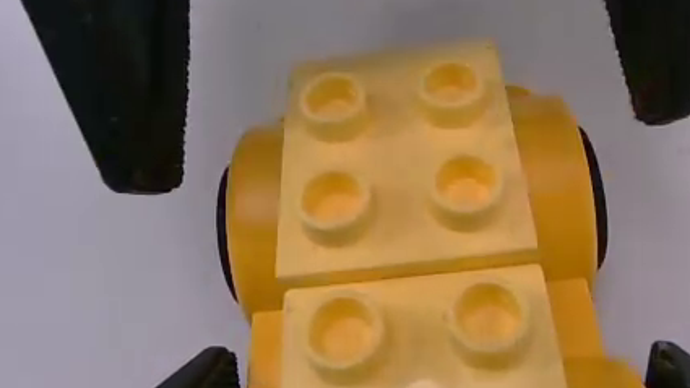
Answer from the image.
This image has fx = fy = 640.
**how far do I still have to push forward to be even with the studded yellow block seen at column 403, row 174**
Looks like 0.6 centimetres.

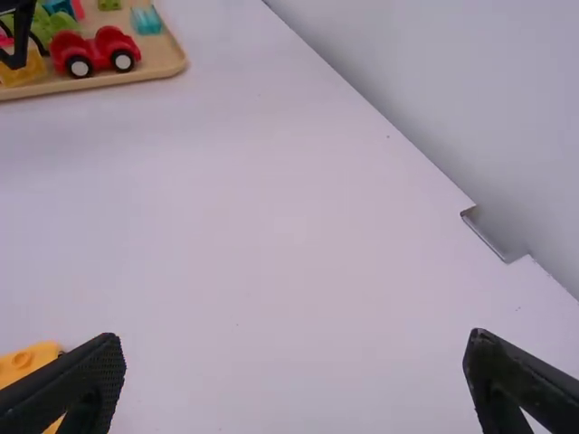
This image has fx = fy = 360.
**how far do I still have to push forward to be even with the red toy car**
Looks like 36.6 centimetres.

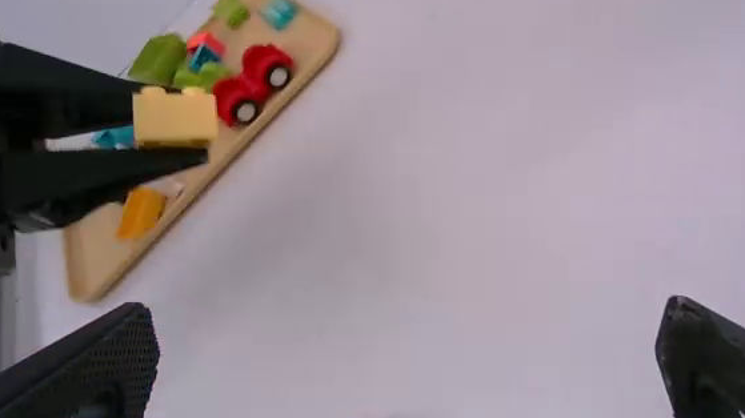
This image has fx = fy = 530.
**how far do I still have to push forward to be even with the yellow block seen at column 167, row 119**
Looks like 12.4 centimetres.

